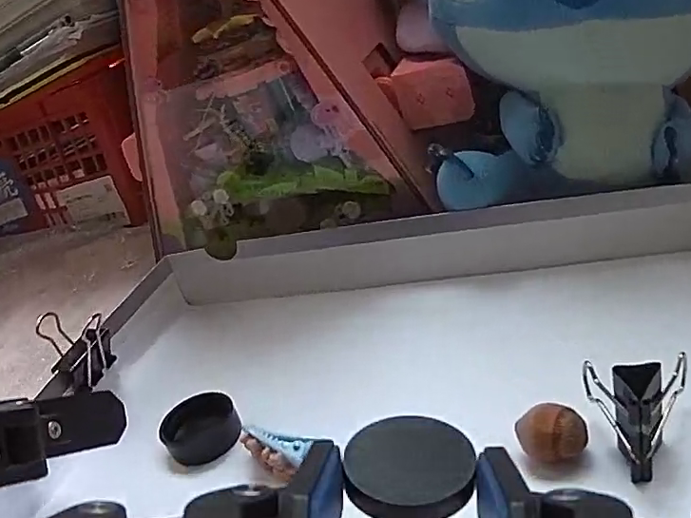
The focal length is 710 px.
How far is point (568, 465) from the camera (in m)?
0.224
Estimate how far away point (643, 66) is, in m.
0.292
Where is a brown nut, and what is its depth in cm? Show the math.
Pixel: (550, 432)
Endpoints: (515, 433), (587, 433)
Apparent size = 587 - 515 = 72 px
Physical size: about 2.4 cm
Distance = focal length * physical size / apparent size = 710 * 2.4 / 72 = 23.7 cm
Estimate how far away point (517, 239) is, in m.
0.323
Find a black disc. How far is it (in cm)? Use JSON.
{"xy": [408, 471], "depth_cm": 13.9}
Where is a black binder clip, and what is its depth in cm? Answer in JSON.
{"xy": [641, 403], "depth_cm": 20.1}
